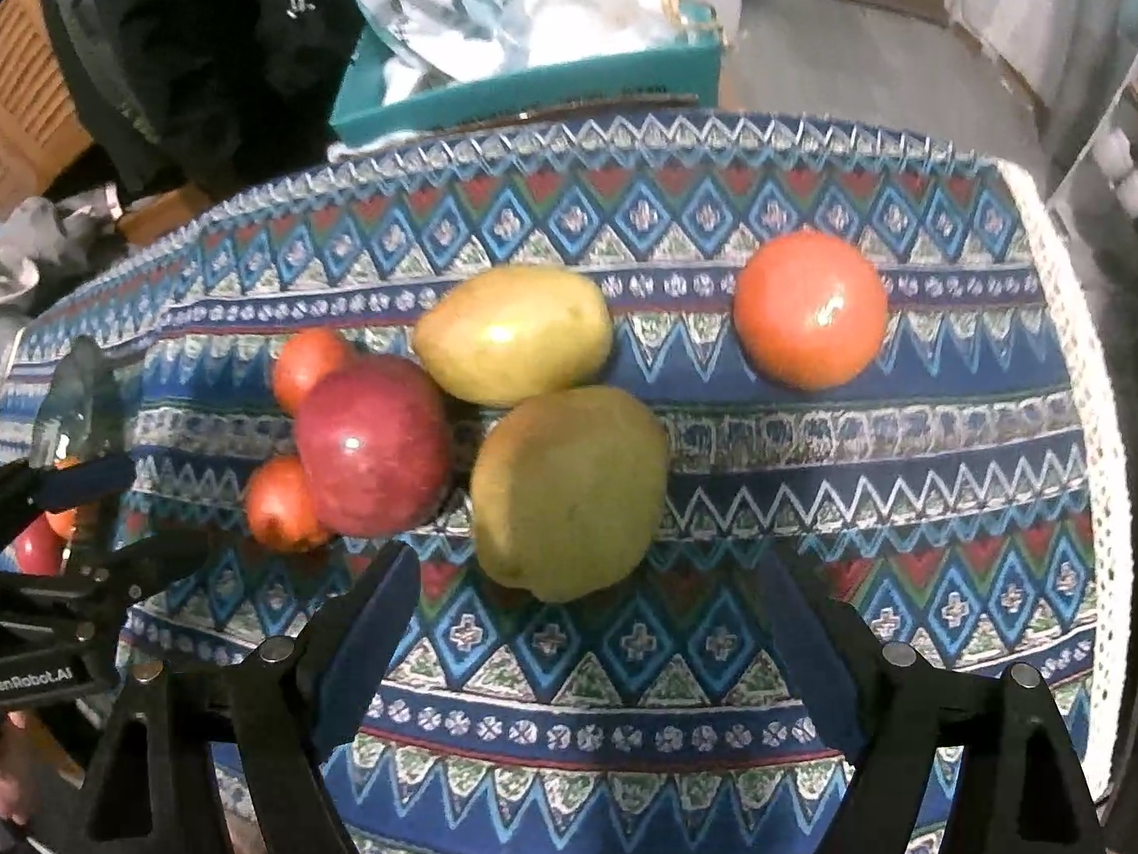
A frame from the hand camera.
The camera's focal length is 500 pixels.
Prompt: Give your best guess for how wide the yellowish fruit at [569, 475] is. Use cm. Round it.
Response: approximately 6 centimeters

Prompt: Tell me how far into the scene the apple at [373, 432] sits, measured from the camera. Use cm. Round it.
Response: approximately 16 centimeters

